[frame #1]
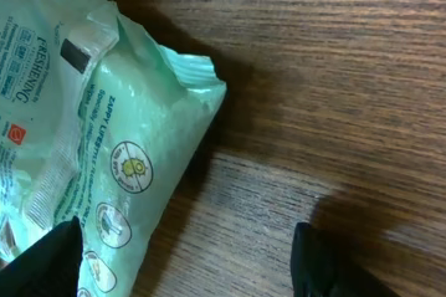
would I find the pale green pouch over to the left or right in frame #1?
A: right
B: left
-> B
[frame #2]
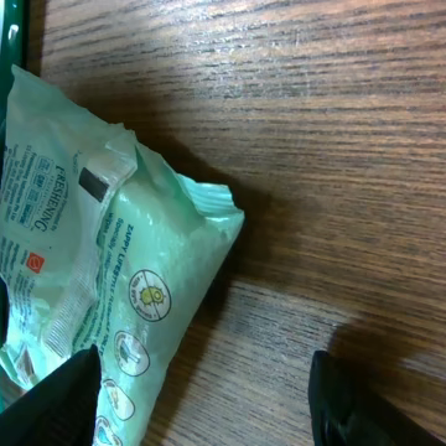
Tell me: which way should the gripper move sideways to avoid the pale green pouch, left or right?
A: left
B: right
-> B
